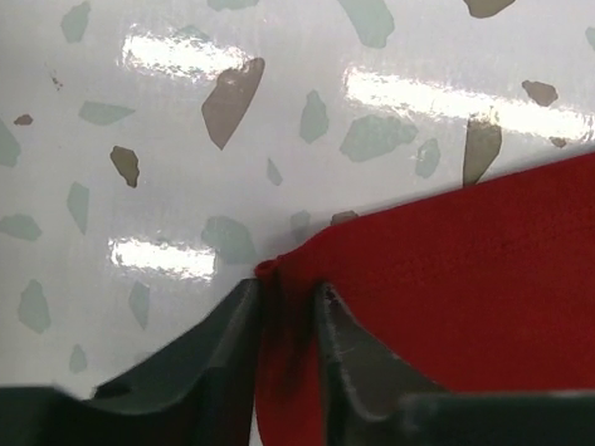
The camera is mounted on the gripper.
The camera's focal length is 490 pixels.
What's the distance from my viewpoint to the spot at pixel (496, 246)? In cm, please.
14.6cm.
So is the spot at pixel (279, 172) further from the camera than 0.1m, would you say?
Yes.
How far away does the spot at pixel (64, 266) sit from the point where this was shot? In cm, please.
15.1cm.
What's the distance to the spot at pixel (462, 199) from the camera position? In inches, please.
5.7in.
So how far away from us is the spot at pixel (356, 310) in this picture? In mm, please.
151mm.
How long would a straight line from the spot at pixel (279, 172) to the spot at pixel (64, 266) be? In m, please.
0.072m.
